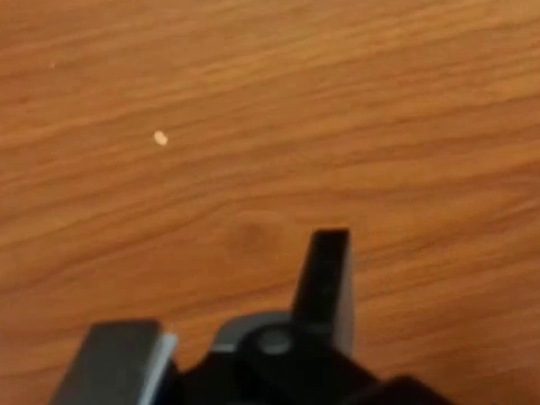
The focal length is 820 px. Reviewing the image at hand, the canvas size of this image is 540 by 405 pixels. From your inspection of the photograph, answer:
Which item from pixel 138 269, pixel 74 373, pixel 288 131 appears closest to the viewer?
pixel 74 373

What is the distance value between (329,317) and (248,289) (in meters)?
0.211

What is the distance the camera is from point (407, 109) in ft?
1.008

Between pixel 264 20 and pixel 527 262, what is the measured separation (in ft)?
0.450

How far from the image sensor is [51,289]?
0.349 metres

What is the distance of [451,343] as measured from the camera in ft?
1.057

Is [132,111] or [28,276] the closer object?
[132,111]

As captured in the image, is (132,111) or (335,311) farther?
(132,111)

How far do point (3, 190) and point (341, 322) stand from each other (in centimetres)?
23.6

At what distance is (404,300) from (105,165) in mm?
127

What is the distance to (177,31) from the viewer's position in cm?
31.8

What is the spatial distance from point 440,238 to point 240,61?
10.2 centimetres

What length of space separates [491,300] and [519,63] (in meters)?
0.094

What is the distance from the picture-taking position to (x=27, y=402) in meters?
0.360

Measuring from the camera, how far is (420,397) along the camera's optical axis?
0.094 metres

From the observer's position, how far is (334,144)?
315 mm

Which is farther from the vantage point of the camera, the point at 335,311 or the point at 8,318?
the point at 8,318

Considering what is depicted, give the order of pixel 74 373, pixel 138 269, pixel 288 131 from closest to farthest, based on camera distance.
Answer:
pixel 74 373
pixel 288 131
pixel 138 269

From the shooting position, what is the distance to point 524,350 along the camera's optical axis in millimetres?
317

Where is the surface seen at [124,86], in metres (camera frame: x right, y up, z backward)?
(-0.053, 0.044, -0.326)

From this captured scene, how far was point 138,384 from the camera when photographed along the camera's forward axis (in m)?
0.108

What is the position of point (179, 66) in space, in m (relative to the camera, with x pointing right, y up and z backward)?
(-0.033, 0.052, -0.321)

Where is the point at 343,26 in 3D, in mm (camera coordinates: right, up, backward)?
(27, 66, -305)
